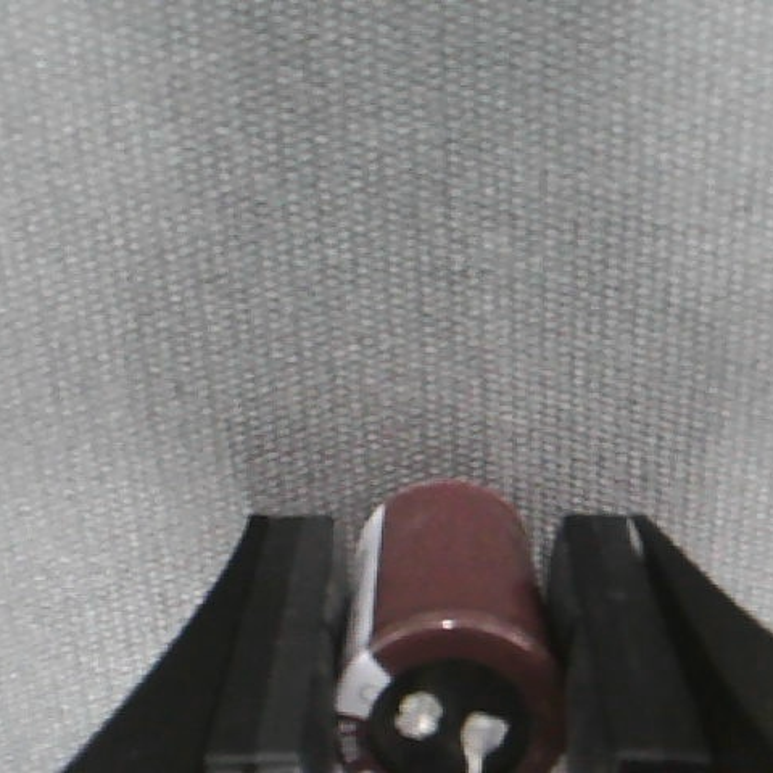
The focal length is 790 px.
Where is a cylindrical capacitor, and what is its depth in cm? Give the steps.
Position in the image: (450, 688)
Endpoints: (350, 626), (545, 626)
Span in pixels = 545 - 350 = 195 px
Physical span ≈ 2.4 cm
Depth = focal length * physical span / span in pixels = 790 * 2.4 / 195 = 9.7 cm
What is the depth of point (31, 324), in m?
0.119
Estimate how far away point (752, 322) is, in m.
0.122
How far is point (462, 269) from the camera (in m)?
0.119
